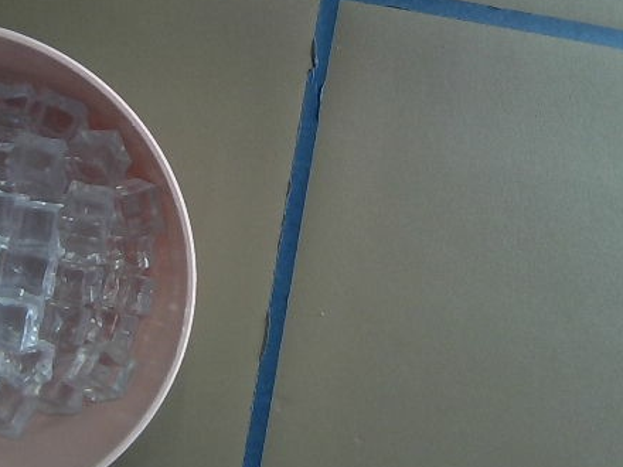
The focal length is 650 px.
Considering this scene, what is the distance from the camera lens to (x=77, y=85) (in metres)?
0.267

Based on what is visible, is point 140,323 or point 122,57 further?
point 122,57

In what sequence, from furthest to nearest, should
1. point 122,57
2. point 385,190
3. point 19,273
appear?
point 385,190, point 122,57, point 19,273

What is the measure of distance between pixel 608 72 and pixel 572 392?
181mm

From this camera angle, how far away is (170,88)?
13.55 inches

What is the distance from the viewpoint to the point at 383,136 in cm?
36.0

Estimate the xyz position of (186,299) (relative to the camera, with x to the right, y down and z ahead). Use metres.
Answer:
(-0.050, 0.027, 0.262)

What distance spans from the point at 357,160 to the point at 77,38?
16.4 centimetres

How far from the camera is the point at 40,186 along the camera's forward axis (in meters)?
0.294

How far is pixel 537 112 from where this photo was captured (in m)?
0.368

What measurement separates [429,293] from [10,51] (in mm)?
246

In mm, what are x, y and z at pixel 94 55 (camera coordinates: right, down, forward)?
(-116, -95, 338)

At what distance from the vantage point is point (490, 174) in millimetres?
369

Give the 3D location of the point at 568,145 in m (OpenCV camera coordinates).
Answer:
(0.142, -0.049, 0.372)

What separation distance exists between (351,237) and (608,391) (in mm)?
173

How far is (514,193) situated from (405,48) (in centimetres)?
10.0

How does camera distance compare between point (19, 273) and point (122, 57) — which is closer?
point (19, 273)

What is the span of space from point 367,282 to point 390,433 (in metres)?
0.088

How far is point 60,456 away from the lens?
0.291 m

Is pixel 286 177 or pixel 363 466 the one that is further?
pixel 363 466

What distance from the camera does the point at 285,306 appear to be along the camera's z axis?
364 mm

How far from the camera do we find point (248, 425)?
369 millimetres

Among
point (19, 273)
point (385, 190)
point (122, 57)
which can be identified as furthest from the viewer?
point (385, 190)
